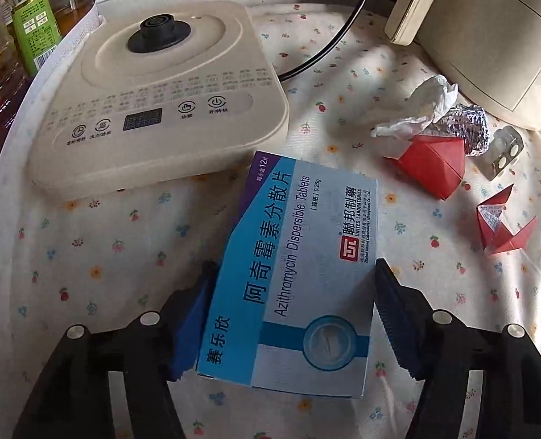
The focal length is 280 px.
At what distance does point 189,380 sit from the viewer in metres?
0.104

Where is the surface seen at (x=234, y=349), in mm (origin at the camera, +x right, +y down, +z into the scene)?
(-14, 47, 92)

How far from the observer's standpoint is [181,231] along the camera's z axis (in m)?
0.137

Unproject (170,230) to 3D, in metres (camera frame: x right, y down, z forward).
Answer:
(-0.052, 0.006, 0.137)

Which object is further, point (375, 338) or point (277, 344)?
point (375, 338)

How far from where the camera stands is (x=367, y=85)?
20.2cm

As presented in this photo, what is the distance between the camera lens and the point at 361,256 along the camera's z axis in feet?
0.365

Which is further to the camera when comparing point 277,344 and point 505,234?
point 505,234

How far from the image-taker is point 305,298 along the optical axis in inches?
4.02

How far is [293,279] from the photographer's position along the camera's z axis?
106 millimetres

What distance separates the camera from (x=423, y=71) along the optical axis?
212mm

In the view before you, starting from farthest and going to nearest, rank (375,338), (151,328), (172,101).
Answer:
(172,101) > (375,338) > (151,328)

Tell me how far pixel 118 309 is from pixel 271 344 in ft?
0.257

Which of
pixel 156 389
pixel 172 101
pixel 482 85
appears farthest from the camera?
pixel 482 85

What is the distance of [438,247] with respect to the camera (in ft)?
0.464

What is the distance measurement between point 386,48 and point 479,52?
0.105 m

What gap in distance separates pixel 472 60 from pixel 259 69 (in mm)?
214

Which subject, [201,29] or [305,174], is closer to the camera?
[305,174]

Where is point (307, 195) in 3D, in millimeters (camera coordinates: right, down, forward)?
(17, -11, 123)

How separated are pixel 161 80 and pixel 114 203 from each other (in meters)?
0.085

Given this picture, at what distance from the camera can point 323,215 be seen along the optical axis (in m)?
0.119

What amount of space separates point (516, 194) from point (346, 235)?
0.185 meters

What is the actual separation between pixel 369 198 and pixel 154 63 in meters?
0.174
